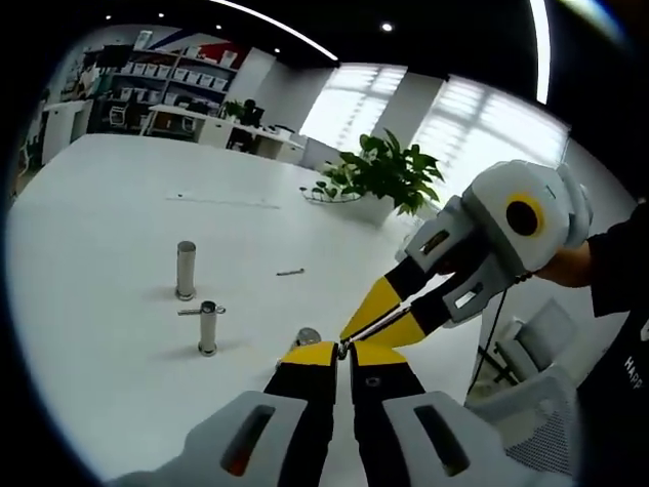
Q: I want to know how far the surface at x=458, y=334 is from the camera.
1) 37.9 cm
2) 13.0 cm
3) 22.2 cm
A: 1)
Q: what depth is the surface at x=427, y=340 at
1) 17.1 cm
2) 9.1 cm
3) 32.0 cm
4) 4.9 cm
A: 3)
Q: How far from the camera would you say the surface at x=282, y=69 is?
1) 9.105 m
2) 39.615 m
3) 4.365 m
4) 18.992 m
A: 3)
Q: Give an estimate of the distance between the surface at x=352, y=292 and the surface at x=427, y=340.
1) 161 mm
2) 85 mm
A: 1)
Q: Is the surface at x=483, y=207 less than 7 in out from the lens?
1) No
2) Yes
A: 2)
